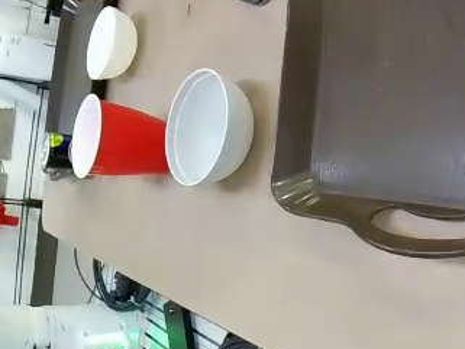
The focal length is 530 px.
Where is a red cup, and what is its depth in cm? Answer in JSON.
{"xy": [119, 139], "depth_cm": 56.8}
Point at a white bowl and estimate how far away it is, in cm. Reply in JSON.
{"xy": [112, 44], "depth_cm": 70.9}
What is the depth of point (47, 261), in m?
4.20
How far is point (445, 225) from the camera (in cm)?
29.7
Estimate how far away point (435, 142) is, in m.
0.30
